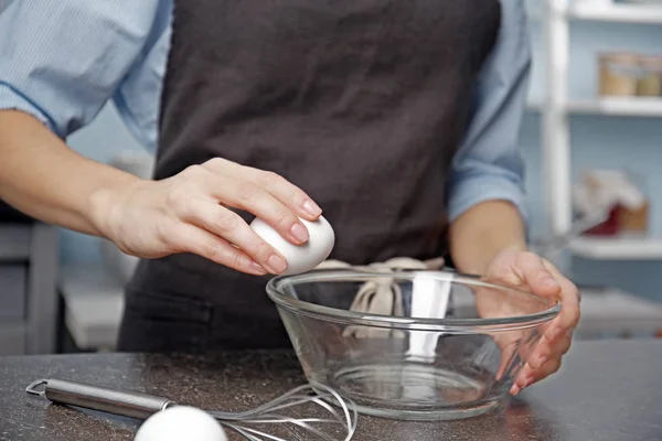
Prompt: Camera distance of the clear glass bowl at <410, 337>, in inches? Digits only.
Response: 38.7

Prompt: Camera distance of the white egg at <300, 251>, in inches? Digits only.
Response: 35.5

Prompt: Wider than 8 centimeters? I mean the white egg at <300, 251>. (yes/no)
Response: No.

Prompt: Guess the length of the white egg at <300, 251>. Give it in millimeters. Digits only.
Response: 56

